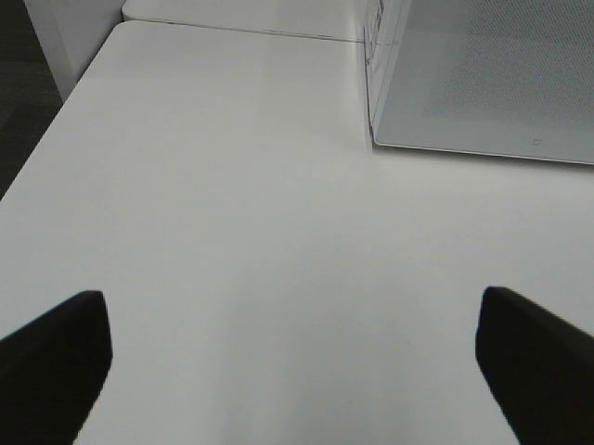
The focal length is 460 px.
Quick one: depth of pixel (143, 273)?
about 37.9 cm
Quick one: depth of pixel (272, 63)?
about 59.8 cm
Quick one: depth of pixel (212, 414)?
about 31.0 cm
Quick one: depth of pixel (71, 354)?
about 10.1 cm
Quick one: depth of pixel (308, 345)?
about 34.7 cm
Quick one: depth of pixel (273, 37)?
about 63.9 cm
